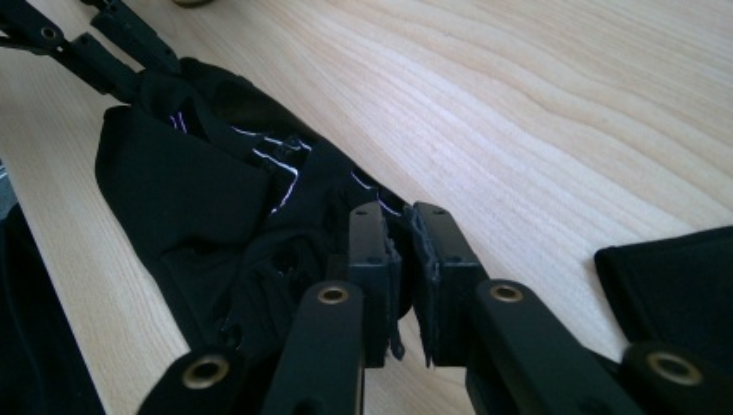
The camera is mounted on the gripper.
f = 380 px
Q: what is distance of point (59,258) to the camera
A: approximately 18 cm
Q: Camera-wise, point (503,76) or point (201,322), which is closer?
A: point (201,322)
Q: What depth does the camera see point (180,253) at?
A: approximately 17 cm
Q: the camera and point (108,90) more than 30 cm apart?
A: no
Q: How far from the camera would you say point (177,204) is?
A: approximately 17 cm
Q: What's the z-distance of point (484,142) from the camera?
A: approximately 17 cm
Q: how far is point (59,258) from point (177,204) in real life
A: approximately 7 cm
